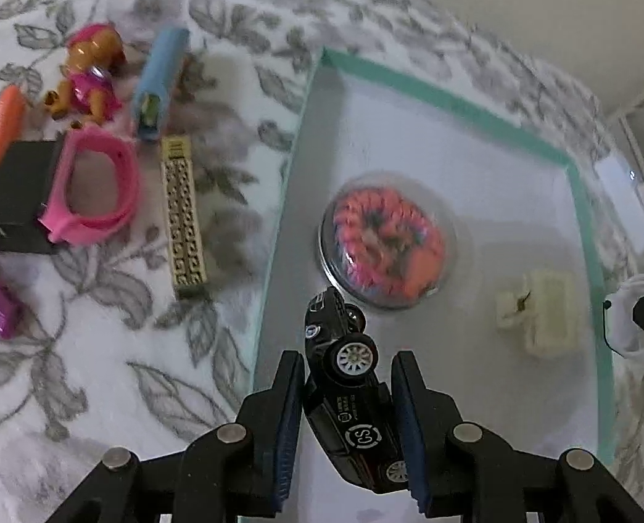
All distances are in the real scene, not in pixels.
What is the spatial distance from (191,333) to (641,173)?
0.60 metres

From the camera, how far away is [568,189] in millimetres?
266

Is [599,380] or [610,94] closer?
[599,380]

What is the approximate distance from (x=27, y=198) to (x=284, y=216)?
0.428 ft

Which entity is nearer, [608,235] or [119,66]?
[119,66]

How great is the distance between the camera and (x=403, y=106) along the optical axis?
0.25 metres

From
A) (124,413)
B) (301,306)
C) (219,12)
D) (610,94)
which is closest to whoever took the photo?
(124,413)

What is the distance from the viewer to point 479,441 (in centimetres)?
7.1

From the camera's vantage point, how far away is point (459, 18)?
0.35 metres

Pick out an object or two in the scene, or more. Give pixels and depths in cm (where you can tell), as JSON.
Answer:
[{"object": "cream clip", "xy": [537, 320], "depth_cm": 18.8}, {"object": "tray", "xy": [583, 238], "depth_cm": 24.3}, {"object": "bedspread", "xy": [36, 397], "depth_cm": 12.8}, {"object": "clear dome case", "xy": [383, 243]}, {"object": "black toy car", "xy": [351, 397], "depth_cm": 10.0}, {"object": "pink band", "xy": [96, 187]}]

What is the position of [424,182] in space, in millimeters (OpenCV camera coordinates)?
(65, -50, 232)

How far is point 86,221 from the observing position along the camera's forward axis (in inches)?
5.40

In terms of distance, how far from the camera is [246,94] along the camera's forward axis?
22.0 centimetres

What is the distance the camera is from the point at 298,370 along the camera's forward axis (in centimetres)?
11.1

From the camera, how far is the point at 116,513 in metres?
0.05

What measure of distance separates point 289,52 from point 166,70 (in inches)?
4.40

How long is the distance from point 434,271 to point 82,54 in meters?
0.23

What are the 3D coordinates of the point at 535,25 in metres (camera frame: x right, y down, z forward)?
(0.273, -0.312, 0.368)
